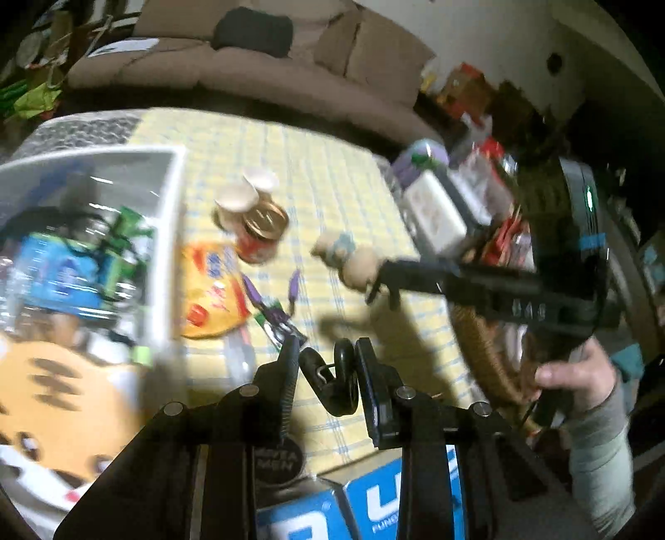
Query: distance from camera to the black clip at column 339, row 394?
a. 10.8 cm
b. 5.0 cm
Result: a. 10.8 cm
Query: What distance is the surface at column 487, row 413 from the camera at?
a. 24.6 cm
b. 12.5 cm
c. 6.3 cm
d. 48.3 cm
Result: c. 6.3 cm
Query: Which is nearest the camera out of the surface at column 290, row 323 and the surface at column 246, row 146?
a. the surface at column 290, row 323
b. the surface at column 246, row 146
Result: a. the surface at column 290, row 323
